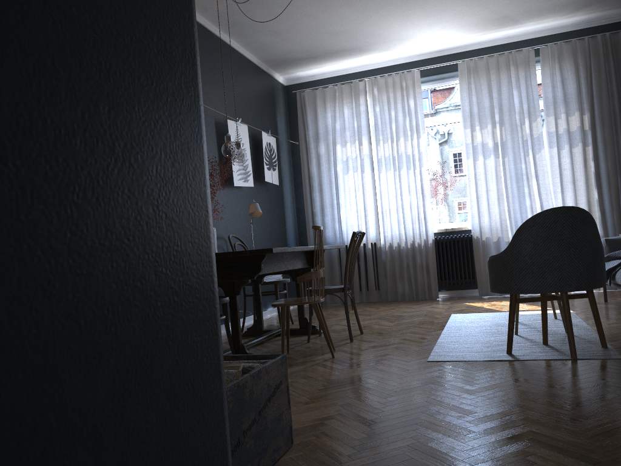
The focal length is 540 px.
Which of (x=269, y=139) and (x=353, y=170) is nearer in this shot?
(x=269, y=139)

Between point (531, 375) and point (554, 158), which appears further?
point (554, 158)

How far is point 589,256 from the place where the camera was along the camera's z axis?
2.88 m

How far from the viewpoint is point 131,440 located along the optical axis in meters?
0.98

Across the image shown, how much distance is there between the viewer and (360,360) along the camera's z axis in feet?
10.8

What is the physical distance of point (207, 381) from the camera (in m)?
1.25

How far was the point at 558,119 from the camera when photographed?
596 centimetres

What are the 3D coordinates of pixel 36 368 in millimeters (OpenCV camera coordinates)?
(-405, 187, 794)

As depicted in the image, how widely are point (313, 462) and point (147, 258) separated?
1.01 metres

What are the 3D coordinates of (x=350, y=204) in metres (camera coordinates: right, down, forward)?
(0.51, -0.47, 6.78)

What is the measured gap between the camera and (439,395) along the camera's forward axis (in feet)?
7.79

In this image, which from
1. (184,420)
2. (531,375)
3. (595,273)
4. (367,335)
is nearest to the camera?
(184,420)

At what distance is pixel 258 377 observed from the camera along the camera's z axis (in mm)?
1684

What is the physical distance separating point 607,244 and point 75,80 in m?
4.96

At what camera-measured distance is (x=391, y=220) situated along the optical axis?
657 cm

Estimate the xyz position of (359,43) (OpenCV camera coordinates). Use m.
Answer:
(0.56, -2.25, 6.12)

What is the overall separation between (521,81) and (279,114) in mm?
2931

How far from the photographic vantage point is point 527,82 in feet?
19.9

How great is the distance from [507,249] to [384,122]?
153 inches

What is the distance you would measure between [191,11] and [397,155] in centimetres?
540

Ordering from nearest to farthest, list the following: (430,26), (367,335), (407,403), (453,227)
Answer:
1. (407,403)
2. (367,335)
3. (430,26)
4. (453,227)

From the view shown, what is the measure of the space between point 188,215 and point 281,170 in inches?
223

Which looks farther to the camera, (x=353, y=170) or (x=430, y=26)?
(x=353, y=170)
